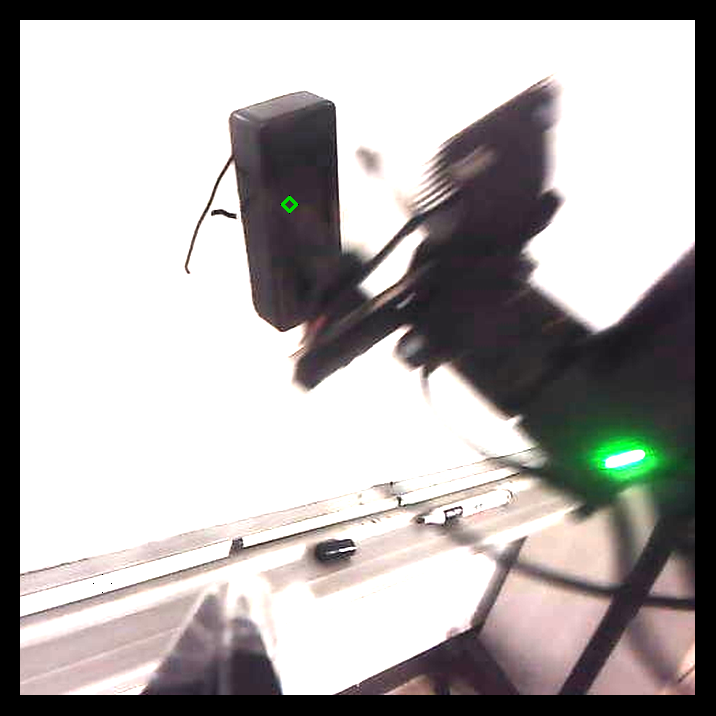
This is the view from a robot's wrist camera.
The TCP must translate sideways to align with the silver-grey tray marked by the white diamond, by 4.6in to the left.
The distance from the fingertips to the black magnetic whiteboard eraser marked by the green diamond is 10.4in.
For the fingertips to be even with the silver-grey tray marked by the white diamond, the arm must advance 9.6in.
